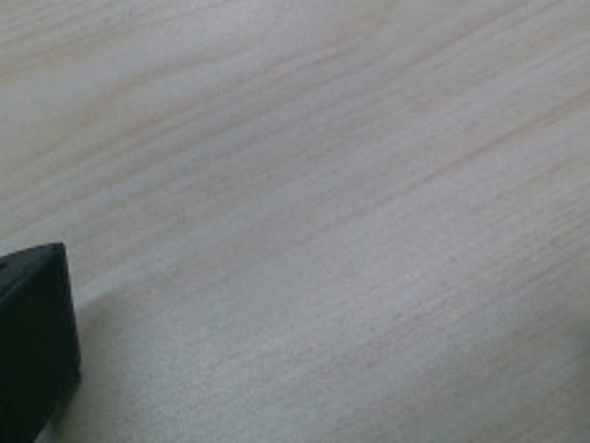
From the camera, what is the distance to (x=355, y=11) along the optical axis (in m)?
0.142

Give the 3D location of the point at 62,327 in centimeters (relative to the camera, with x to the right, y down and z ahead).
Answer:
(-3.5, 1.6, 8.2)

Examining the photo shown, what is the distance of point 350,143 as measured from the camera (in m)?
0.124

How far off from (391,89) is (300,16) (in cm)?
3.2

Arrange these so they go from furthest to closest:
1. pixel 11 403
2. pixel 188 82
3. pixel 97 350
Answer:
pixel 188 82, pixel 97 350, pixel 11 403

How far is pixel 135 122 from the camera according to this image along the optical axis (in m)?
0.126

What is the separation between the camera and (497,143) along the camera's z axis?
0.124 meters

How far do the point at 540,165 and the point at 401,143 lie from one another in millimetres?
31

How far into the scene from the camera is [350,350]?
0.103 m

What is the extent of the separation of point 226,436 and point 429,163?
0.231 feet

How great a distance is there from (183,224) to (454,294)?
0.057m

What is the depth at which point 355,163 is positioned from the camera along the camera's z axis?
4.78 inches

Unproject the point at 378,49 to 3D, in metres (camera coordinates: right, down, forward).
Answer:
(0.021, -0.043, 0.137)

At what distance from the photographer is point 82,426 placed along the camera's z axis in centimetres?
9.7

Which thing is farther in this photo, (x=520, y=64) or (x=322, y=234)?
(x=520, y=64)

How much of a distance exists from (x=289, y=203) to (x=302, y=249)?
0.42 inches

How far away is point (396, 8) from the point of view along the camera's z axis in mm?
143

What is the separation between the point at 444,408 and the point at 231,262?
4.9cm

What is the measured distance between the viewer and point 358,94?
13.0 centimetres

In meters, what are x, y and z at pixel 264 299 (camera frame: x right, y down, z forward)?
(-0.006, 0.015, 0.107)

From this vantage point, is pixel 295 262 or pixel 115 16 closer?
pixel 295 262

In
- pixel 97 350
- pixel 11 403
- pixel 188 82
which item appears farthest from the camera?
pixel 188 82

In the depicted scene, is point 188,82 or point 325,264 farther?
point 188,82
